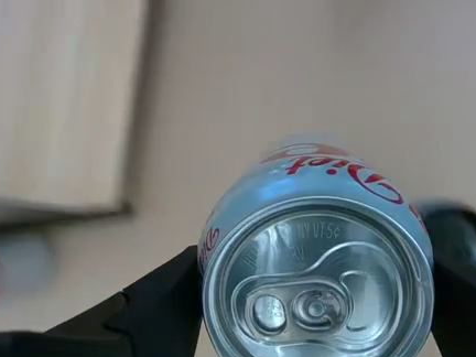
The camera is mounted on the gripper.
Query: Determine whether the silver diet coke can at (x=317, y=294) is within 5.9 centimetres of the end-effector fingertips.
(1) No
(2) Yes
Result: (2)
